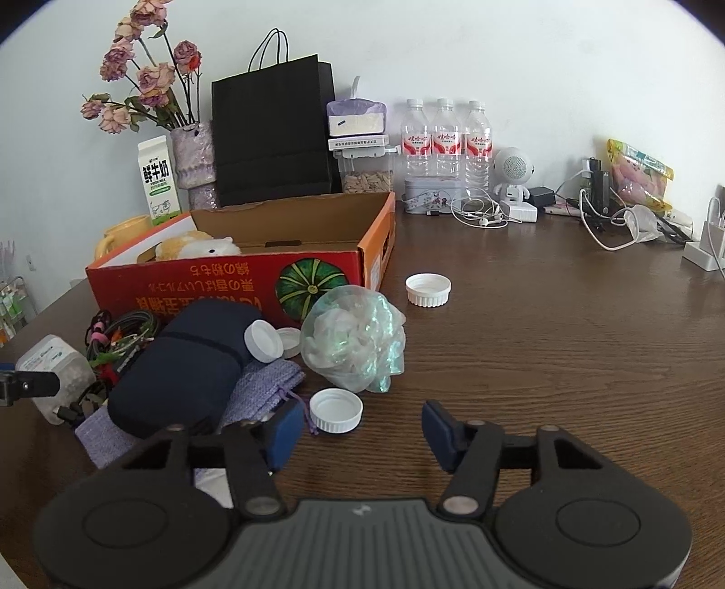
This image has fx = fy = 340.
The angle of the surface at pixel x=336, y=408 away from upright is 84 deg.
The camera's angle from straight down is 63 deg.
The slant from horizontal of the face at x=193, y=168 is 89 deg.
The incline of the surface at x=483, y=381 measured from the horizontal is 0 deg.
